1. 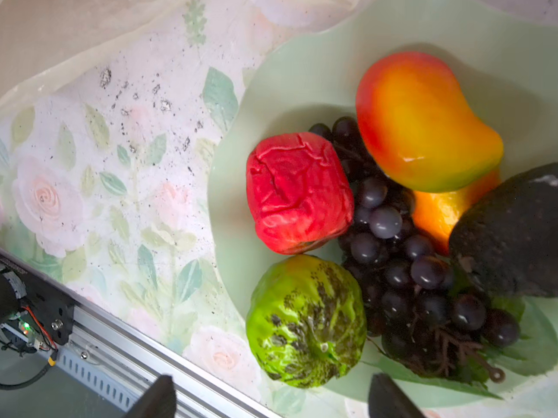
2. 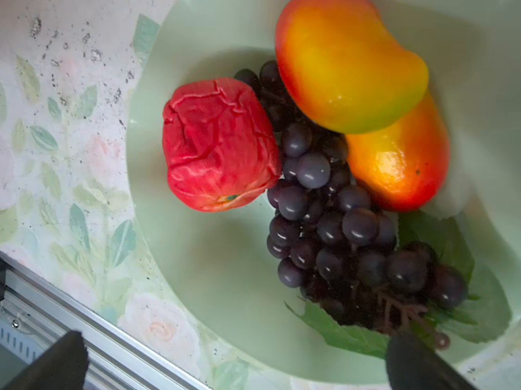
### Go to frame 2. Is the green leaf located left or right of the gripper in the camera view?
right

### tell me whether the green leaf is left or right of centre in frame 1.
right

